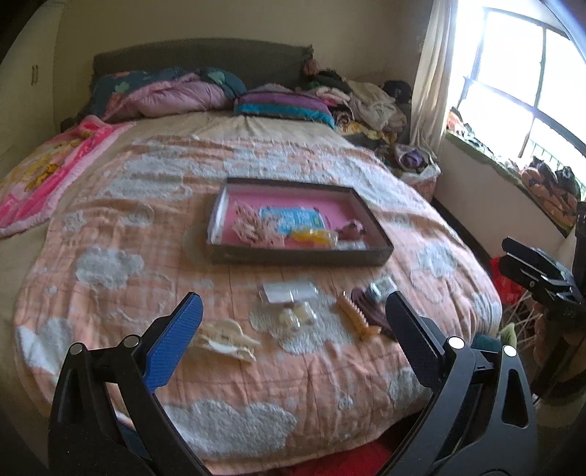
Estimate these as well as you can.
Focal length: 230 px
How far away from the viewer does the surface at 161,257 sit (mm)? 306mm.
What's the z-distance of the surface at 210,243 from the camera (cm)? 30cm.
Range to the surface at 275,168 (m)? 0.63m.
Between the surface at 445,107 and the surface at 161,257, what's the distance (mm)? 2102mm.
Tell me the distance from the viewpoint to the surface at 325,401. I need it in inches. 8in.
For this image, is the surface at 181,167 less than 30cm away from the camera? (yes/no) No.
